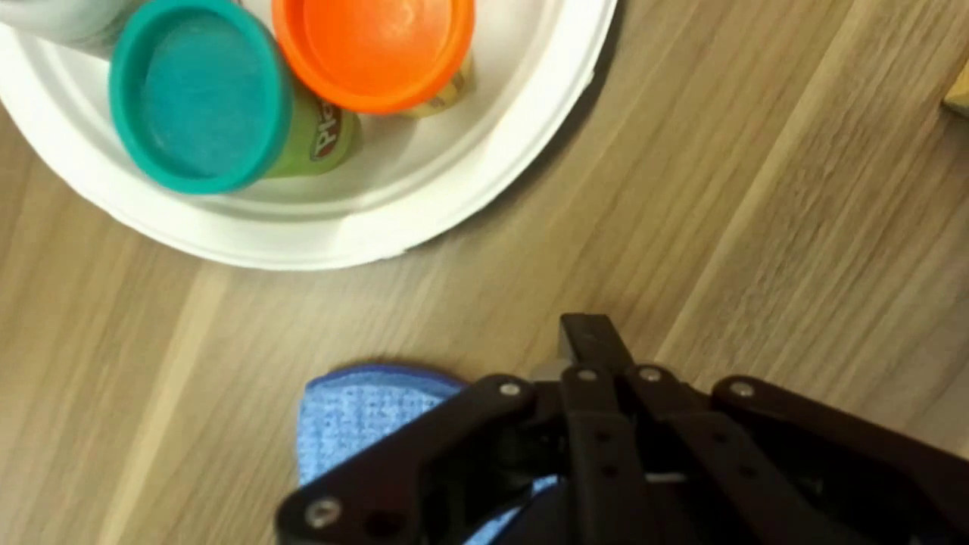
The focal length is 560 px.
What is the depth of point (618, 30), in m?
0.183
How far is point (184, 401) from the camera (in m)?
0.216
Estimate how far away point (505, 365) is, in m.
0.202
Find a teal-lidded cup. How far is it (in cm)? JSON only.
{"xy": [223, 126], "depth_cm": 14.7}
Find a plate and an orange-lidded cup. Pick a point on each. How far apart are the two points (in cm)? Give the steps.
Plate: at (432, 165), depth: about 18.2 cm
Orange-lidded cup: at (378, 54), depth: about 13.9 cm
Offset in the image plane: about 2.1 cm
Depth offset = 18.2 - 13.9 = 4.3 cm
Total distance = sqrt(offset in the image plane^2 + depth offset^2) = sqrt(2.1^2 + 4.3^2) = 4.8 cm
